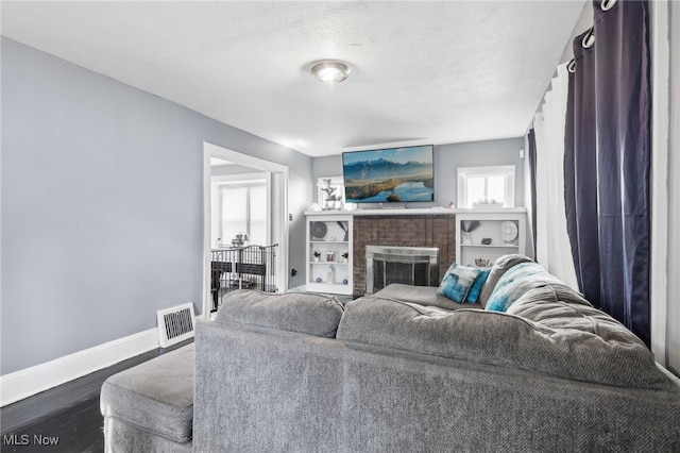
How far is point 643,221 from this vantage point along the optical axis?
1.14 meters

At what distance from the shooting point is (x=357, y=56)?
2.55 metres

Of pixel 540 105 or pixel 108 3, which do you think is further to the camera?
pixel 540 105

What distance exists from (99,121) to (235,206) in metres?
4.18

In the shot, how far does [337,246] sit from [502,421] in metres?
5.25

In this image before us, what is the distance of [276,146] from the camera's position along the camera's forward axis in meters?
5.24

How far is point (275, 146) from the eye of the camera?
17.1ft

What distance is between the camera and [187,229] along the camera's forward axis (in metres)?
3.66

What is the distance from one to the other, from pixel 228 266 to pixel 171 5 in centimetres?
478

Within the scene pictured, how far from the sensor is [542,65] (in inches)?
107

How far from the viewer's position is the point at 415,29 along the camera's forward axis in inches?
86.0

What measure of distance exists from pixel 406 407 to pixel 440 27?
2204 millimetres

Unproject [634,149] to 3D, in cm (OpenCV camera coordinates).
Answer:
(103, -27, 118)

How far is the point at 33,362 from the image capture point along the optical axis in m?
2.41

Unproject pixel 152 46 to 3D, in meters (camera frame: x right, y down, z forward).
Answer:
(-1.33, -1.28, 2.40)

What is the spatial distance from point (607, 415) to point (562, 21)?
2308 millimetres

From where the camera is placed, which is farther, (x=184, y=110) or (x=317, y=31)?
(x=184, y=110)

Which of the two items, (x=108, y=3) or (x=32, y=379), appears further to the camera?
(x=32, y=379)

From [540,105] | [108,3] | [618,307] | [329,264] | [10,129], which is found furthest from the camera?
[329,264]

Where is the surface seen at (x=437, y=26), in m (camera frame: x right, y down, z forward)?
(0.62, -1.27, 2.15)

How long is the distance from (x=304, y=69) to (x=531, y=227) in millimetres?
3178

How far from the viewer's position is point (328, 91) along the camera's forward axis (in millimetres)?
3268

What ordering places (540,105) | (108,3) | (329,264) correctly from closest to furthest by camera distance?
(108,3) < (540,105) < (329,264)
